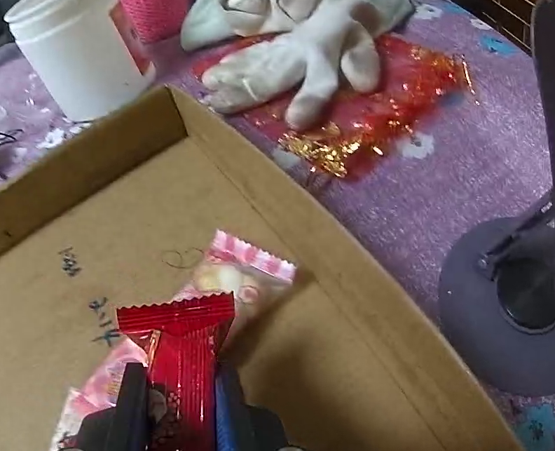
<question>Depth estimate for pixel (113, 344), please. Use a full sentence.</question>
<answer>The distance from the camera to pixel (113, 344) comes out to 0.175 m.</answer>
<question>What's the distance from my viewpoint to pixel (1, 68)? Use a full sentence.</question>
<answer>Pixel (1, 68) is at a depth of 0.446 m.</answer>
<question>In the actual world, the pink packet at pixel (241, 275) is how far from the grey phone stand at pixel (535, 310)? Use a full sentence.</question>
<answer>A straight line from the pink packet at pixel (241, 275) to the grey phone stand at pixel (535, 310) would be 0.125 m long.</answer>
